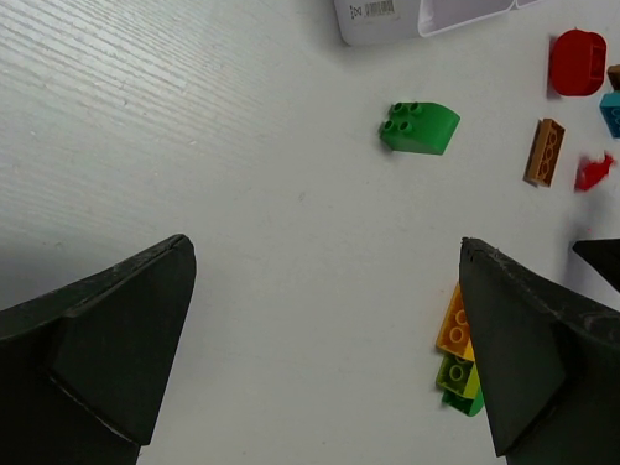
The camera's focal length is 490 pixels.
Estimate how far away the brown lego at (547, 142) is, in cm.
49.8
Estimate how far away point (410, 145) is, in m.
0.344
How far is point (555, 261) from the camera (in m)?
0.551
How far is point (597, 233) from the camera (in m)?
0.610
